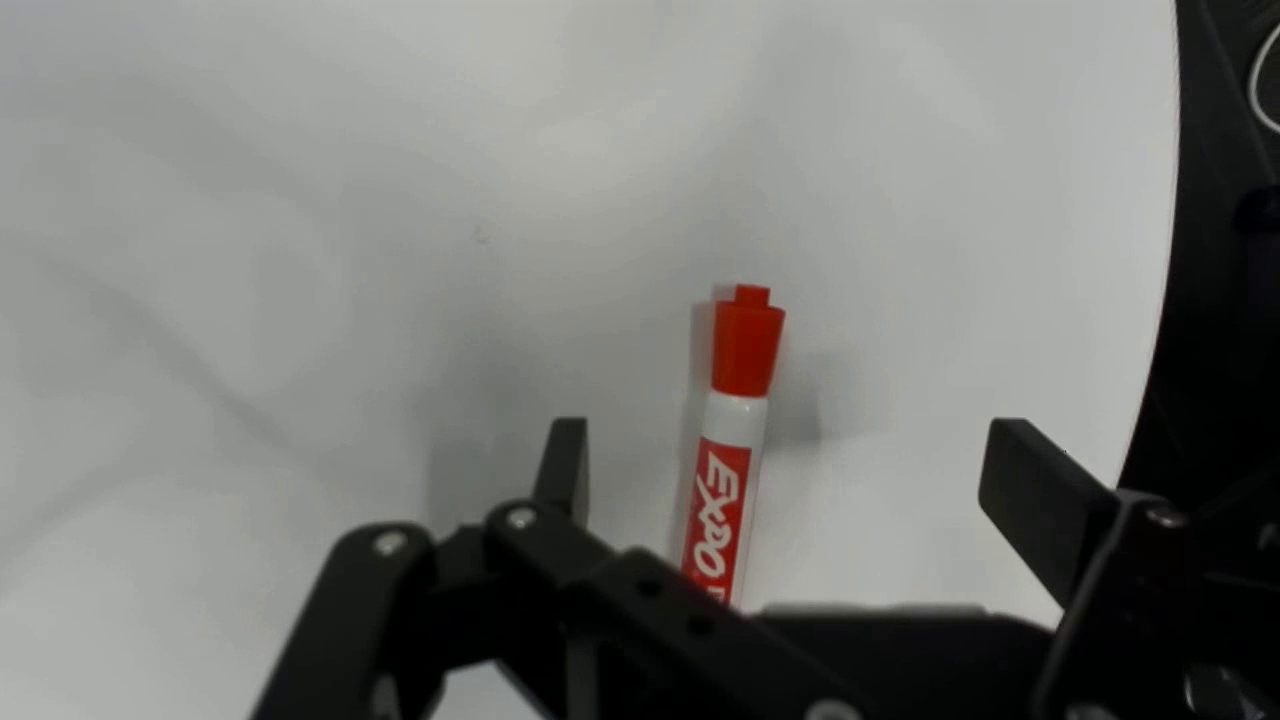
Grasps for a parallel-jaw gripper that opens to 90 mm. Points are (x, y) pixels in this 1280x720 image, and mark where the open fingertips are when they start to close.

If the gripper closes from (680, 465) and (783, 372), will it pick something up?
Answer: No

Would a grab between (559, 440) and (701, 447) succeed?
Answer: No

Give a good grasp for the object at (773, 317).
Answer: [[657, 437], [794, 445]]

